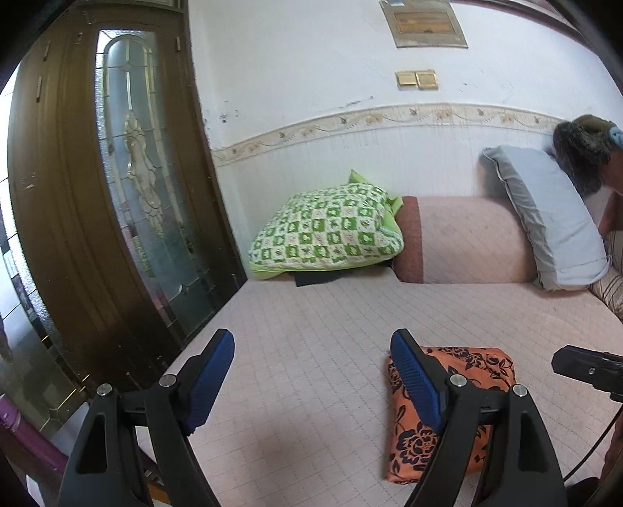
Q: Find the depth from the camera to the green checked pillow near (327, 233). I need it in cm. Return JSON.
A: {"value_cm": 64.5}
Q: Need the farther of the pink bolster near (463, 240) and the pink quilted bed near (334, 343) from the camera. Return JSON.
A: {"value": "pink bolster"}
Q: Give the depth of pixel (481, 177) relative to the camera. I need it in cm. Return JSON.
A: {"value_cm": 74.6}
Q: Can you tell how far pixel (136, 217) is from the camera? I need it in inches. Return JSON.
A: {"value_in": 29.2}
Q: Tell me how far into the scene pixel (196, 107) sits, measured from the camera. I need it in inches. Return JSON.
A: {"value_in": 35.1}
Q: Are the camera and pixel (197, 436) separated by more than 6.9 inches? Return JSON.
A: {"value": true}
